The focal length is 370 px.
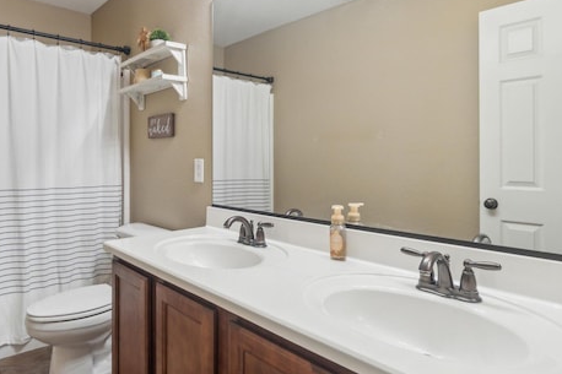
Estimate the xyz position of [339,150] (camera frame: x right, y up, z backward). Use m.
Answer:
(0.21, 0.14, -1.40)

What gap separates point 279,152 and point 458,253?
784mm

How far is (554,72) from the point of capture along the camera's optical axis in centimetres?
96

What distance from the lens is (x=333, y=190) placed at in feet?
4.67

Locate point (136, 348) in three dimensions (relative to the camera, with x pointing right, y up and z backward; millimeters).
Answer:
(-545, -605, -1389)

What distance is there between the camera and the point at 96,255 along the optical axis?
2.46 meters

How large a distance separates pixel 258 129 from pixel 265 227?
0.45 meters

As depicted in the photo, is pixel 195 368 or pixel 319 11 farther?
pixel 319 11

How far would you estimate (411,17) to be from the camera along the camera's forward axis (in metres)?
1.19

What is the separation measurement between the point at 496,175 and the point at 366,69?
1.73ft

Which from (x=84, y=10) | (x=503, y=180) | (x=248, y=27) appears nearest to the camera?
(x=503, y=180)

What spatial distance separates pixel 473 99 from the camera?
1.09 meters

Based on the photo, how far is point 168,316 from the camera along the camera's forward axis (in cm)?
122

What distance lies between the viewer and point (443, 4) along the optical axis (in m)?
1.13

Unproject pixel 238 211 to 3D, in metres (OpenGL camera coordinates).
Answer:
(-0.21, -0.11, -1.77)

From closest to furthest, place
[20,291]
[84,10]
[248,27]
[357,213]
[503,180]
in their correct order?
[503,180] < [357,213] < [248,27] < [20,291] < [84,10]

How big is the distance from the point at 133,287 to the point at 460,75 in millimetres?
1310

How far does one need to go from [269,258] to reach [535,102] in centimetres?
88

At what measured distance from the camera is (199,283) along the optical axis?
3.41 ft

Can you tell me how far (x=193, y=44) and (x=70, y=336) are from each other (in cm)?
160

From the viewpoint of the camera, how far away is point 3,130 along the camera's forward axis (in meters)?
2.03

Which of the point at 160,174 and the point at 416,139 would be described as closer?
the point at 416,139
